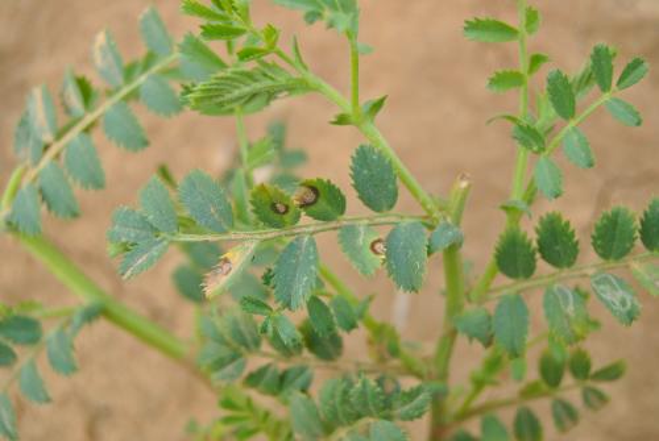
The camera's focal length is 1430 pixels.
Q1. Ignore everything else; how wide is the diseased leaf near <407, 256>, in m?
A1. Around 0.007 meters, I'd say.

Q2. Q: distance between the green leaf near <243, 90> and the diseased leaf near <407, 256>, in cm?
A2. Somewhere around 4.0 centimeters.

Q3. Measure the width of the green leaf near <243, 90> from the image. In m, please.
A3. Something like 0.008 meters.

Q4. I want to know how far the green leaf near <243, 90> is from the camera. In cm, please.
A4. Depth: 24.3 centimeters.

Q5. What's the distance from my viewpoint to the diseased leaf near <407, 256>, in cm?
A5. Somewhere near 24.6 centimeters.

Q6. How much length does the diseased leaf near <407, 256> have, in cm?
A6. Probably 1.2 centimeters.

